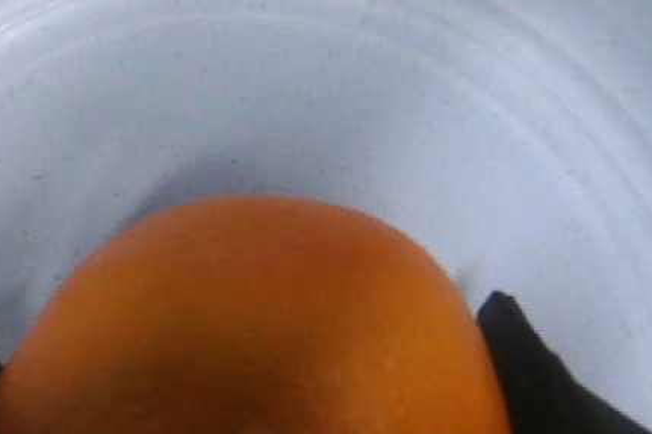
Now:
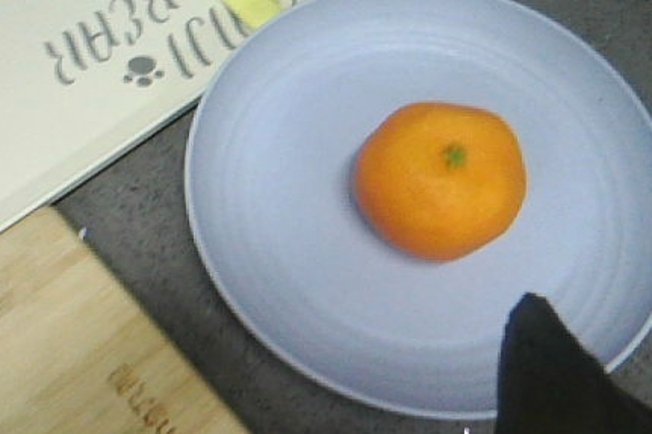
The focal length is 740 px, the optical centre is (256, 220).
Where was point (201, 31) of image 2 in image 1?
out of view
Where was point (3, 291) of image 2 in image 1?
out of view
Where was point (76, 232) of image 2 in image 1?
out of view
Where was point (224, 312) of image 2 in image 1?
out of view
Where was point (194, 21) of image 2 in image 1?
out of view
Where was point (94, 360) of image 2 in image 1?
out of view
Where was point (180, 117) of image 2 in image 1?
out of view
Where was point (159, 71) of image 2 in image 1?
out of view
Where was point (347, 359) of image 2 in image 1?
out of view
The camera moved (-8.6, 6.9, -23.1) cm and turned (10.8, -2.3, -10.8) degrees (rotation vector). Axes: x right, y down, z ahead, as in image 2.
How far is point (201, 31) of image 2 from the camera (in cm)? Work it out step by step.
Match in image 1: out of view, so can't triangulate
Depth ≈ 39.9 cm
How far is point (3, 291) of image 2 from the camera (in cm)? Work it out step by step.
Match in image 1: out of view, so can't triangulate
Depth ≈ 32.9 cm
